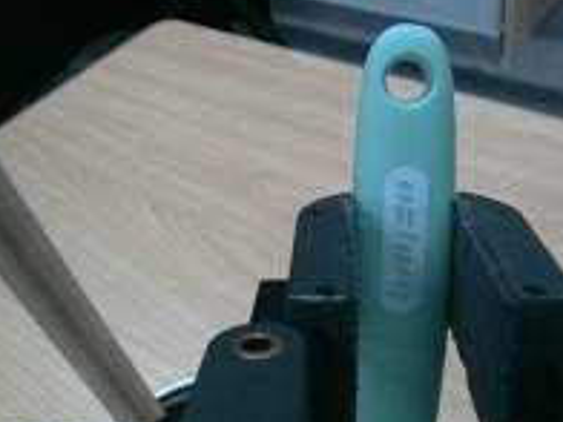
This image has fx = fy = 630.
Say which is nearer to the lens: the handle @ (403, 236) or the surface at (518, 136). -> the handle @ (403, 236)
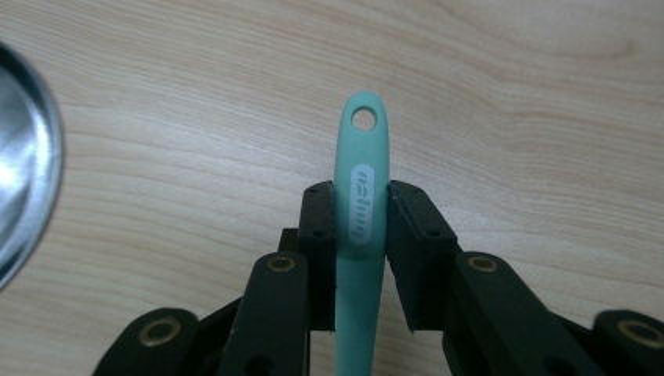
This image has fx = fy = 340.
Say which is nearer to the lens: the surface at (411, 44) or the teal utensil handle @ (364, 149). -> the teal utensil handle @ (364, 149)
